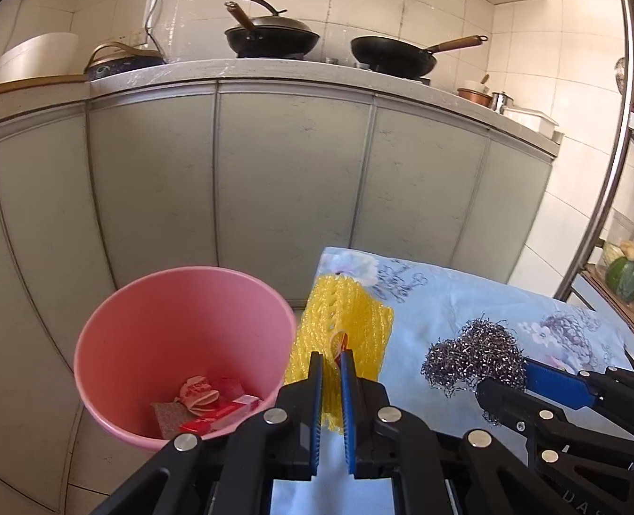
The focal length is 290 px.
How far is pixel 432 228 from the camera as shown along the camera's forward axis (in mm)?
895

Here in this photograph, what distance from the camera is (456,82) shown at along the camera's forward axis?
3.734ft

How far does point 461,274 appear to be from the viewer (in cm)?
37.7

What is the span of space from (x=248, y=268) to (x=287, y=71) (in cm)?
56.5

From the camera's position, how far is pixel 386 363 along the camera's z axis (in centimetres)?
24.8

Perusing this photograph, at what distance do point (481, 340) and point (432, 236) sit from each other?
83.0 centimetres

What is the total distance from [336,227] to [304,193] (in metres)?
0.141

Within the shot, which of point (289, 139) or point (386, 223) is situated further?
point (386, 223)

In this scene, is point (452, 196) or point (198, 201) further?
point (452, 196)

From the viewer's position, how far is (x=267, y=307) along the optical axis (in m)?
0.305

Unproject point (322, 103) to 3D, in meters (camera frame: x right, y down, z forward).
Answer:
(0.009, -0.385, 0.657)

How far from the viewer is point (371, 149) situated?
0.736m

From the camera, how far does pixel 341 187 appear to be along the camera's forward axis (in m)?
0.782

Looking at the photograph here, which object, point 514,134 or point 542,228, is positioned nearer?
point 514,134

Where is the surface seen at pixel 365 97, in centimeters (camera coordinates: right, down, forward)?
(11.6, -41.3, 66.0)

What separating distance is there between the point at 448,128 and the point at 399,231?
361 millimetres

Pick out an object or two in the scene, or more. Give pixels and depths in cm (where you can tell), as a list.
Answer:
- grey cabinet doors (286,169): 73.3 cm
- yellow foam net (341,319)
- chrome shelf post (621,133)
- white wall tiles (428,4)

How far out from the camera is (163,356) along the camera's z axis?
0.330m
